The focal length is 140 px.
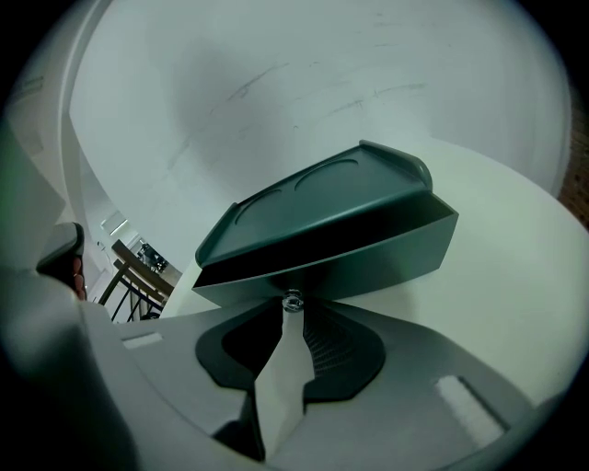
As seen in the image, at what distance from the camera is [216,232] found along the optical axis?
7.30 inches

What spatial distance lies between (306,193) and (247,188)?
30.1 centimetres

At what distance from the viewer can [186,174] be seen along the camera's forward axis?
14.20 inches

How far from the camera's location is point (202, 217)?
18.63 inches

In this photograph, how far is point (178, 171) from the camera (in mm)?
353

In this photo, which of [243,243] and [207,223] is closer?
[243,243]

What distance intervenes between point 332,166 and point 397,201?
106mm

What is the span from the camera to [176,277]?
227.1cm

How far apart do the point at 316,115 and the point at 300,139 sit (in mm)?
66

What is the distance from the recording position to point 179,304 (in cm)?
26.3

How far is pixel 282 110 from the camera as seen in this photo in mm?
254

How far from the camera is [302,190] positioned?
0.154m

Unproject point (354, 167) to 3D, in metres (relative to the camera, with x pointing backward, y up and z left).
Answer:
(-0.137, 0.071, -0.065)

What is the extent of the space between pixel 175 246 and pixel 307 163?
788mm

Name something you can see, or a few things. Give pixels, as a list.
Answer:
- small clear knob (292, 301)

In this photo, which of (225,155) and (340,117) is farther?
(225,155)

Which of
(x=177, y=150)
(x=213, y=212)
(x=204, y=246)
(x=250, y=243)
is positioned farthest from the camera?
(x=213, y=212)

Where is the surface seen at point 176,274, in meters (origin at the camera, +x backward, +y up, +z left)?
(-2.283, -0.859, 2.459)
